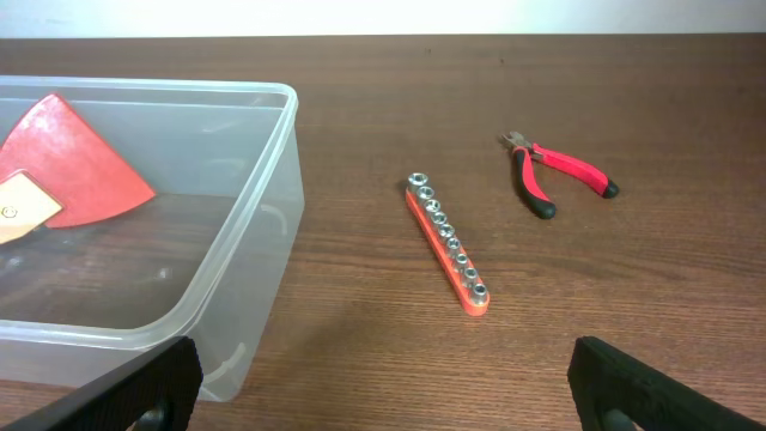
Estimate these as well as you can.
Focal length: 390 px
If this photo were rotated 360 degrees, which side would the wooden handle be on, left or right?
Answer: left
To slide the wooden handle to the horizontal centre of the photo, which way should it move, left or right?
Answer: right
